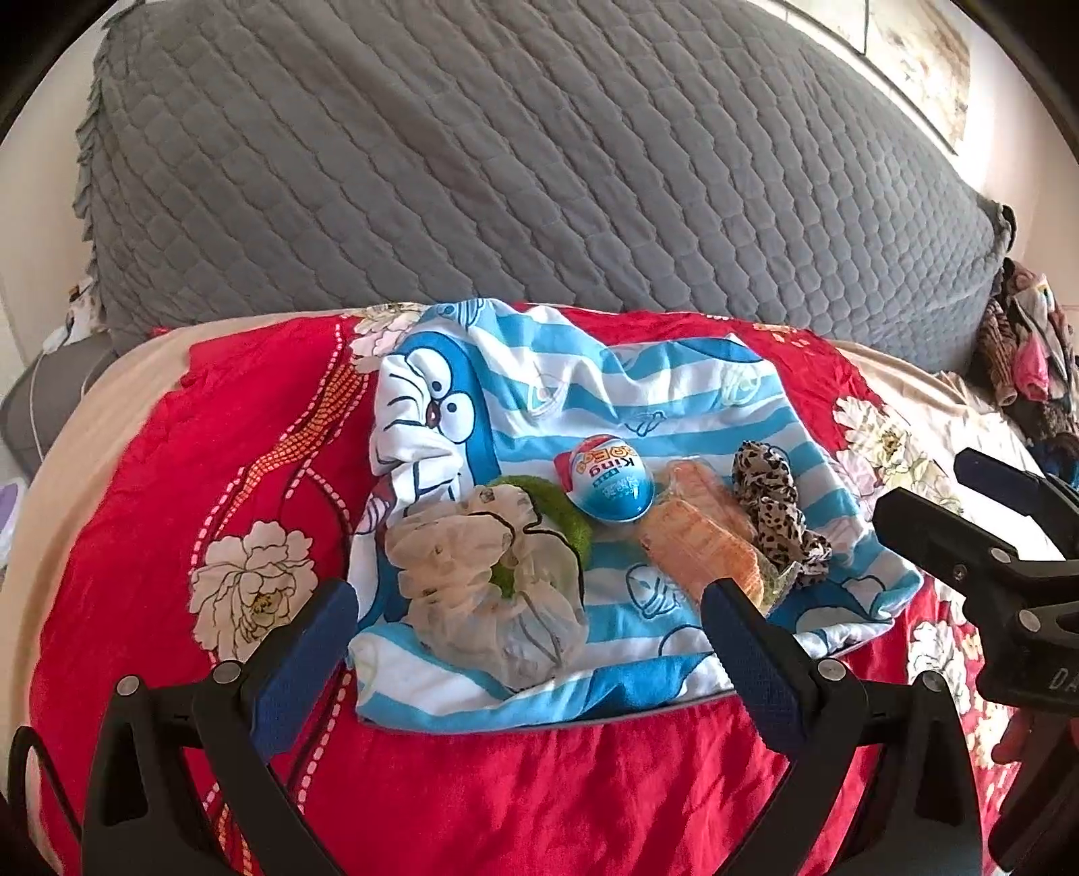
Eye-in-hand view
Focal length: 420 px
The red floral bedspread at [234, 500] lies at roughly 219 mm from the camera.
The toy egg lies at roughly 224 mm from the camera.
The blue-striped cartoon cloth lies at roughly 270 mm from the camera.
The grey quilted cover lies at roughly 310 mm from the camera.
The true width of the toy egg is 55 mm.
